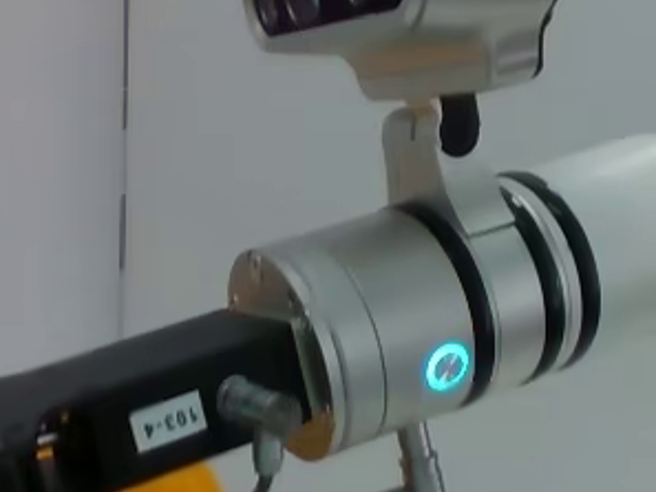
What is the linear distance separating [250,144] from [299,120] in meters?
0.034

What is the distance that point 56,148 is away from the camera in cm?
77.0

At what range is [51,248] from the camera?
2.547 ft

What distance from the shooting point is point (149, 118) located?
841 mm

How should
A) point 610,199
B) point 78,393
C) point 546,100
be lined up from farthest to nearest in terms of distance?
point 546,100
point 610,199
point 78,393

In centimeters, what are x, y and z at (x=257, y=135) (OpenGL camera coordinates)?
(-4.3, 6.7, -82.4)

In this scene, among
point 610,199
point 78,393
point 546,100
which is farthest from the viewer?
point 546,100

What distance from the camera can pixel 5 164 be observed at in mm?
720

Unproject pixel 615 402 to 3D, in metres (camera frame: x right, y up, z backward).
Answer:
(0.167, -0.091, -0.777)

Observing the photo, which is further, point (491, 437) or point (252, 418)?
point (491, 437)

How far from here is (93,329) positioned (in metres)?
0.835

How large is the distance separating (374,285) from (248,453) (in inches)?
20.22

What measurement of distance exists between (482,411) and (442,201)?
0.452 m

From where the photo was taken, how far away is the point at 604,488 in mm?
781

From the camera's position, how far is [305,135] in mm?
816

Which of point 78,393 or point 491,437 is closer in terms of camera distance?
point 78,393

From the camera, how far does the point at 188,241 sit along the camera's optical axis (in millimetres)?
844

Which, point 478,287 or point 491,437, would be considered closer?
point 478,287

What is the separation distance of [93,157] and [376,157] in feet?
0.555

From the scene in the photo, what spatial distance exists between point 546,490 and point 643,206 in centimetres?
44.0

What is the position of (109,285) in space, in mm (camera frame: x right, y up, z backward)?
(-137, -25, -850)

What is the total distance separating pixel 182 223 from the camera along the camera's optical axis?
0.844 m

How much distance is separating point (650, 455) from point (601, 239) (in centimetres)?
43.5
